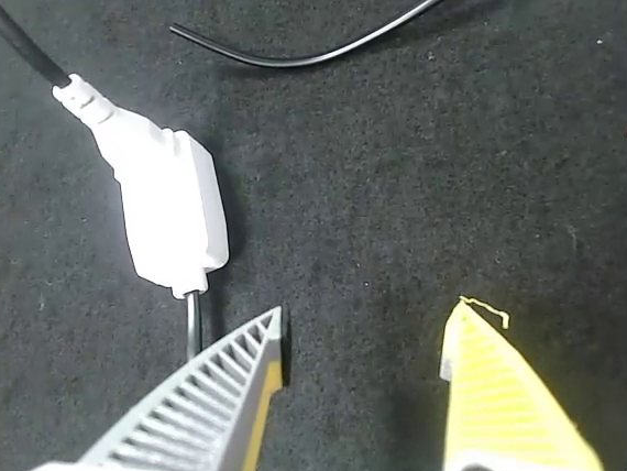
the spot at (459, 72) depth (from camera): 166 mm
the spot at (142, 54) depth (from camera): 214 mm
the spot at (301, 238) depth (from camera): 167 mm
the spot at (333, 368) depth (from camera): 152 mm
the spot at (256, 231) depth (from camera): 173 mm
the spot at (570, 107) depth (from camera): 152 mm
